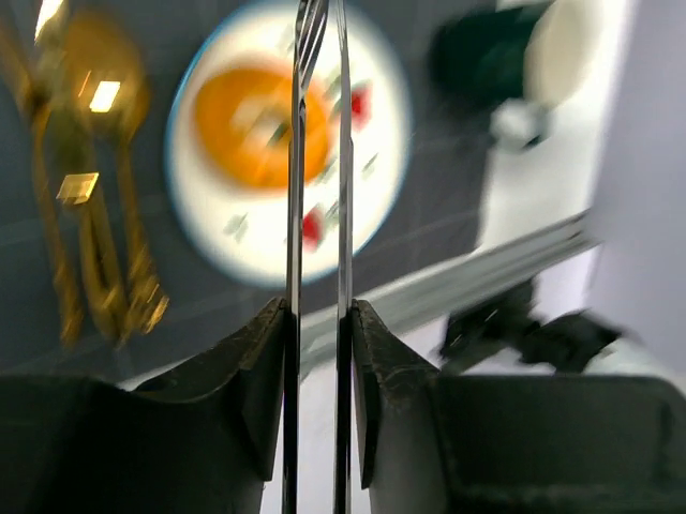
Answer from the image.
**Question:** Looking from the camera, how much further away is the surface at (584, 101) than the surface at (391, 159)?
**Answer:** 0.174 m

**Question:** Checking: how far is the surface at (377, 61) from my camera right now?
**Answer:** 0.335 m

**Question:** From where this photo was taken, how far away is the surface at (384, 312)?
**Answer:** 0.461 m

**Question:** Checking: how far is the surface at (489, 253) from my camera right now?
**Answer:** 0.545 m

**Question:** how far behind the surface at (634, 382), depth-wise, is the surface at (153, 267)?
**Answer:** 0.260 m

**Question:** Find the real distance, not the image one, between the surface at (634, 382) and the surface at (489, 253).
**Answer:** 0.541 m

